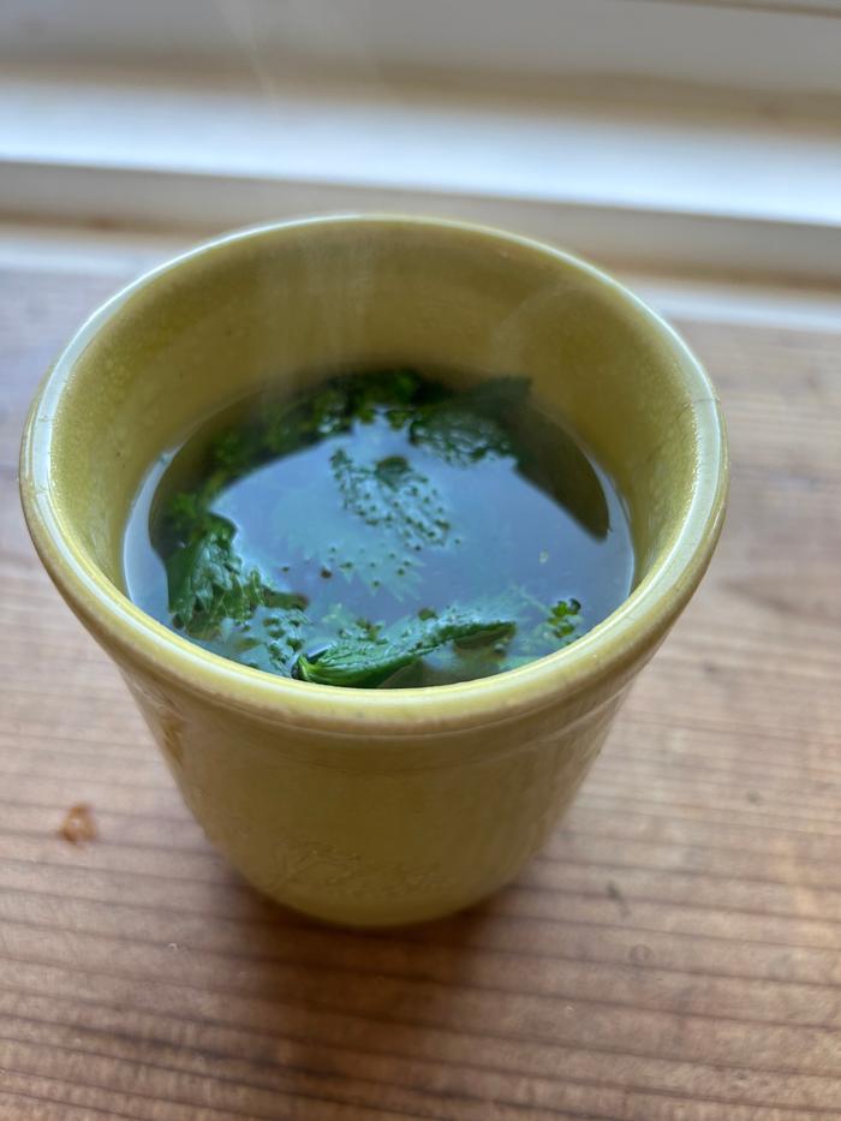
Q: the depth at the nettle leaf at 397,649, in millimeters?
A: 215 mm from the camera.
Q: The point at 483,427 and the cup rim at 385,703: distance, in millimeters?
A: My estimate is 84 mm.
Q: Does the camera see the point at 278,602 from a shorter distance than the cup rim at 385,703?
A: no
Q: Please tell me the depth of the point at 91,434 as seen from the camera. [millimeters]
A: Estimated at 215 mm.
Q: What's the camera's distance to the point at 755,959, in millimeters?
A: That's 235 mm.
